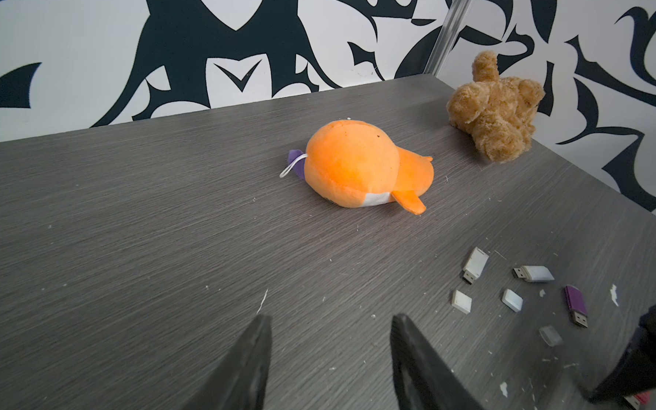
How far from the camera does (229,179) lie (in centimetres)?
34.2

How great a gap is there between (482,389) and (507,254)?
6.97 inches

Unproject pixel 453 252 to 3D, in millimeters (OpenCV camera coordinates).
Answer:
(165, 58, 331)

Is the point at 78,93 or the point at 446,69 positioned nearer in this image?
the point at 78,93

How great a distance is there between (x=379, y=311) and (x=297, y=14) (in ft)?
1.586

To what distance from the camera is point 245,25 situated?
1.326 ft

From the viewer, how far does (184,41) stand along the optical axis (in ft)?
1.209

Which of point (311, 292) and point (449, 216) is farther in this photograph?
point (449, 216)

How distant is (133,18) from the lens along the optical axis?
1.056 ft

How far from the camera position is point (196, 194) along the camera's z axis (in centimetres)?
31.7

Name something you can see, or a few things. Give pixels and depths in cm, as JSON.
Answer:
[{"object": "purple drive", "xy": [575, 306], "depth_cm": 30.7}]

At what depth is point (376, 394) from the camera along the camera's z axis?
22.1 cm

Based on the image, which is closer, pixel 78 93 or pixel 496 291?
pixel 496 291

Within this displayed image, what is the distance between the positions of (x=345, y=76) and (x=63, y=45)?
495mm

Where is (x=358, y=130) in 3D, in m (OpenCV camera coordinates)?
(0.037, -0.084, 0.291)

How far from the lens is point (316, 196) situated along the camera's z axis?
13.72 inches

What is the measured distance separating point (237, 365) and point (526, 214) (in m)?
0.486

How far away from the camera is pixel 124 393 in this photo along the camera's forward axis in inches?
7.58
